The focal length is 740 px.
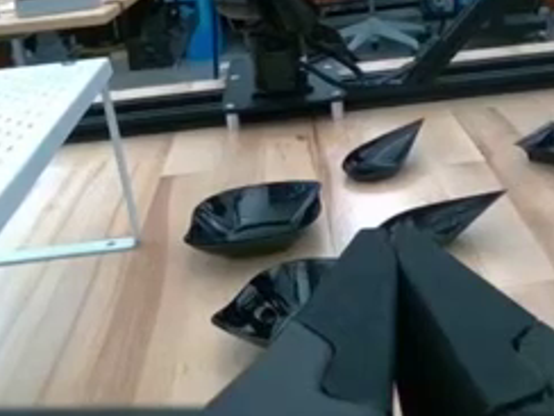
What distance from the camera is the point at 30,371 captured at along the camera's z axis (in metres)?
0.426

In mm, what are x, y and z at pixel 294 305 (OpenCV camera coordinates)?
(10, 49, 383)

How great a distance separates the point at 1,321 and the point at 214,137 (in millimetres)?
305

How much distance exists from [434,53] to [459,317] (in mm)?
702

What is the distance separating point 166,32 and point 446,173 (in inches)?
69.00

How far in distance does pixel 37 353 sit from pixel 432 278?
394 millimetres

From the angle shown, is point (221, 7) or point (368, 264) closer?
point (368, 264)

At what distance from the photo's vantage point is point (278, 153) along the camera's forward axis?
0.667 m

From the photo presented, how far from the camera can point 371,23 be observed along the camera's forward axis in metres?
3.647

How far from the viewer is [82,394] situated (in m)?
0.400

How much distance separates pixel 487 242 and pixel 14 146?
294 mm

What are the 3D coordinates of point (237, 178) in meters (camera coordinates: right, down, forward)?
(-0.032, -0.026, 0.630)

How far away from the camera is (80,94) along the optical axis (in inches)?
16.11

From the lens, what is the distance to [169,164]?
26.67 inches

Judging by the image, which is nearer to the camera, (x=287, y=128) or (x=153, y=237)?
(x=153, y=237)

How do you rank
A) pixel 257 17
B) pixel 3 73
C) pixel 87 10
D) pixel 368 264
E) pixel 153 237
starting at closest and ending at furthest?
pixel 368 264 < pixel 3 73 < pixel 153 237 < pixel 257 17 < pixel 87 10

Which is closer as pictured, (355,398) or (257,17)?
(355,398)

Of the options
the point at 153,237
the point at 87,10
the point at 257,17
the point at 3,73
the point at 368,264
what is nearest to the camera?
the point at 368,264

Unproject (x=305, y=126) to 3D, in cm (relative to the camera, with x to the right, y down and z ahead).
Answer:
(2.9, -8.1, 72.1)

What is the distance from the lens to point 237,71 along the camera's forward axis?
0.813 metres

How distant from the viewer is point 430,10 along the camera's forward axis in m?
3.680

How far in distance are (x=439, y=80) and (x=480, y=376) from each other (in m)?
0.709

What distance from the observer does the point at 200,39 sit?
3416mm
